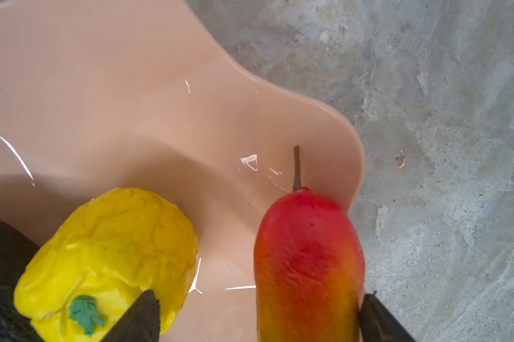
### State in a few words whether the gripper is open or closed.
It is open

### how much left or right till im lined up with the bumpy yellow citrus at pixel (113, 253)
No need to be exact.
Left: 62 mm.

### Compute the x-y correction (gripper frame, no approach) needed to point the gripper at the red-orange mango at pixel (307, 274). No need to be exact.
Right: 13 mm, up: 15 mm.

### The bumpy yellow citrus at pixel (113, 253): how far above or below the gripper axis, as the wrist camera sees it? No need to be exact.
Up: 9 mm.

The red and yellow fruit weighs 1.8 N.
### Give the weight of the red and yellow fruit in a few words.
1.8 N

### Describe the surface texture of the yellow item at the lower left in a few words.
wrinkled and bumpy

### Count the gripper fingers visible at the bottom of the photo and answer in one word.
Two

